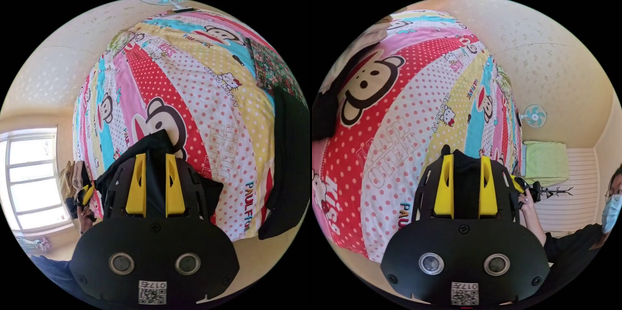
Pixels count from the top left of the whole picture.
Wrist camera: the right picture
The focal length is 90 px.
Would you say the green cloth at (546, 158) sits under 70 cm away from the camera? True or false?

false

Depth of the spot at pixel (533, 144) from the viewer?

176.6 cm

Guess how far the spot at pixel (529, 112) is from the lens.

103.3 cm

